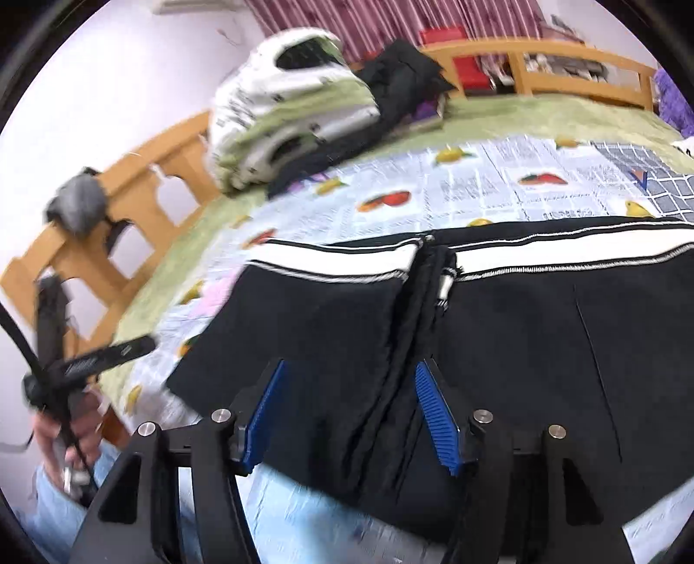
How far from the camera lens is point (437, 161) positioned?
1.374ft

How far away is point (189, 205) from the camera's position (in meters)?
0.808

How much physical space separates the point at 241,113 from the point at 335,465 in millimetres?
847

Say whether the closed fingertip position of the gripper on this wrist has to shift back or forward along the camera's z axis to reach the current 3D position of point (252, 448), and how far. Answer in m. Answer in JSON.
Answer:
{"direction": "back", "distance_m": 0.066}

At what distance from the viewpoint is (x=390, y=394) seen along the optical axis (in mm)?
156

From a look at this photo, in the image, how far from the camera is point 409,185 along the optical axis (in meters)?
0.396

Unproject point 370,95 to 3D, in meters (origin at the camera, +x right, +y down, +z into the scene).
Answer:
(0.048, -0.525, 0.558)

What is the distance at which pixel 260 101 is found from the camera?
0.558 meters

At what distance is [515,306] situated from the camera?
18.5 centimetres

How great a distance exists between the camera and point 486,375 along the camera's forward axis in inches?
6.39

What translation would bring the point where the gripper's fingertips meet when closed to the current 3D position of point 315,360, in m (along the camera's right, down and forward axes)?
(-0.027, 0.010, 0.060)

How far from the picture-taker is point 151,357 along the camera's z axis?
1.159ft

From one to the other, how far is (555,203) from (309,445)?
37.0cm

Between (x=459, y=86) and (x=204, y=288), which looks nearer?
(x=204, y=288)

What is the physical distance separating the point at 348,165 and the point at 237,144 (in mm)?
367

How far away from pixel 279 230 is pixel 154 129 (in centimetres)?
80.9

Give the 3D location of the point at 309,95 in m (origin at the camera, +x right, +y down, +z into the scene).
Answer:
(-0.109, -0.504, 0.531)

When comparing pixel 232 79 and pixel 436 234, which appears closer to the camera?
pixel 436 234

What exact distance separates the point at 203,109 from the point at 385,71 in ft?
2.501

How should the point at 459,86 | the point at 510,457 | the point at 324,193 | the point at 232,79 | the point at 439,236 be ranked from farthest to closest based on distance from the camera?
the point at 459,86 → the point at 232,79 → the point at 324,193 → the point at 439,236 → the point at 510,457

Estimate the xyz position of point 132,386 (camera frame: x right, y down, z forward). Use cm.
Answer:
(-37.1, 15.3, 32.1)

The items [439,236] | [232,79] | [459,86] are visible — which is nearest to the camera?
[439,236]

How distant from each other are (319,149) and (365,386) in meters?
0.639

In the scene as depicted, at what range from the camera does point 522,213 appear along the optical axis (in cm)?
26.4

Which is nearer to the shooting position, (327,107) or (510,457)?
(510,457)

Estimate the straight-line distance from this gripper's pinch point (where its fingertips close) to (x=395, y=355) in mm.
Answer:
49

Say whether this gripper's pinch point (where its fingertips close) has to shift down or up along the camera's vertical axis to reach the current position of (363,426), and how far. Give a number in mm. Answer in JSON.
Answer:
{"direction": "down", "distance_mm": 42}
